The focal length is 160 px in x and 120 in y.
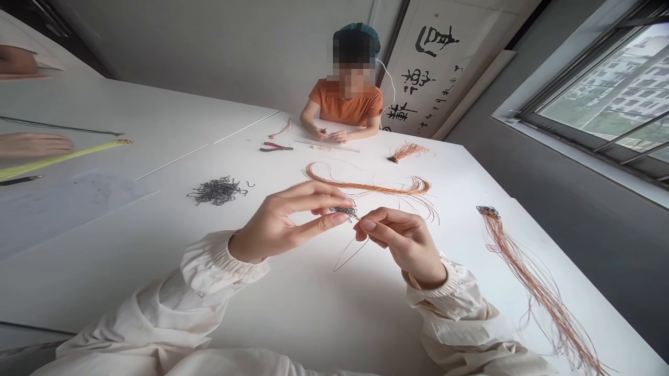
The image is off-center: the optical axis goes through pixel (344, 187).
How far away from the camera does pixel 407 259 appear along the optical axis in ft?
0.57

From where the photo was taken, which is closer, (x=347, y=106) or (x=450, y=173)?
(x=450, y=173)

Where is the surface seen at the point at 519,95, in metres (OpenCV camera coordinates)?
(1.101, -0.774, 1.040)

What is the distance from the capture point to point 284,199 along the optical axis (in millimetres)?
161

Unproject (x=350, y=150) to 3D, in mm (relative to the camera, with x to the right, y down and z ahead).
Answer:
(25, -228, 761)

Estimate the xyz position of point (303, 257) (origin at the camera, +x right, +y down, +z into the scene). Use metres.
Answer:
(-0.081, 0.181, 0.322)

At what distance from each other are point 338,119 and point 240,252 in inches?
40.09

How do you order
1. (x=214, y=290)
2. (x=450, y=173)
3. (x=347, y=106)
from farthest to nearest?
(x=347, y=106)
(x=450, y=173)
(x=214, y=290)

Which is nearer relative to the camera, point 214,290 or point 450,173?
point 214,290

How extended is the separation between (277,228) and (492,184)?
0.93 m

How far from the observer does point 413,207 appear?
0.52 m

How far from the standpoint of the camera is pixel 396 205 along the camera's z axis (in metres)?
0.52

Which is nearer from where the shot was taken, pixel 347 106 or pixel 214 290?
pixel 214 290

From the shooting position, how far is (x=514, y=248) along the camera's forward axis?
0.47 meters

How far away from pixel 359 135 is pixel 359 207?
1.866 ft

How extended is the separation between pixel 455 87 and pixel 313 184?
6.132ft

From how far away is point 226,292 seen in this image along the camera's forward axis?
19.9 cm

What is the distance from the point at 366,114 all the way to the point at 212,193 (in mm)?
859

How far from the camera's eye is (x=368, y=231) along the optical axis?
18.4 centimetres

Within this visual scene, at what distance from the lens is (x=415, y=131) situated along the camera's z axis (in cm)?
182.3

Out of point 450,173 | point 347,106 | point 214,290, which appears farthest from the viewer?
point 347,106

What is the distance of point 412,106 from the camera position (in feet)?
5.33

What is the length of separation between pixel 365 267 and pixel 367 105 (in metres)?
0.94
